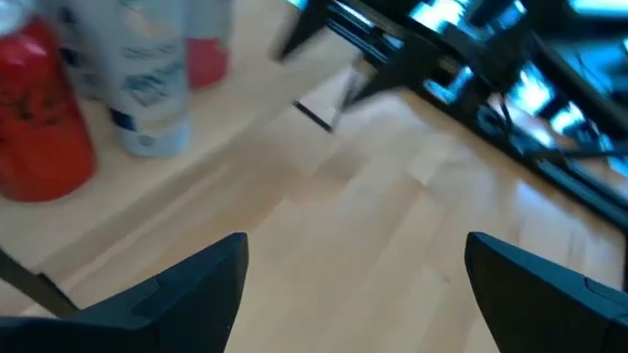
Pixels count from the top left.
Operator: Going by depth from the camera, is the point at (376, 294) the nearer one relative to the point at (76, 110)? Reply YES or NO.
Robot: NO
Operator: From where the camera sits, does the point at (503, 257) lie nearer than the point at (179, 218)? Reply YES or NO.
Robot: YES
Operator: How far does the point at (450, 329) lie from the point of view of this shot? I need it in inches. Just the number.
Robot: 16.4
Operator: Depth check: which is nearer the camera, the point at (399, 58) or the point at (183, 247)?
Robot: point at (399, 58)
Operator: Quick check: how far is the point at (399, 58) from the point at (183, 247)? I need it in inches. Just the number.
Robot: 11.8
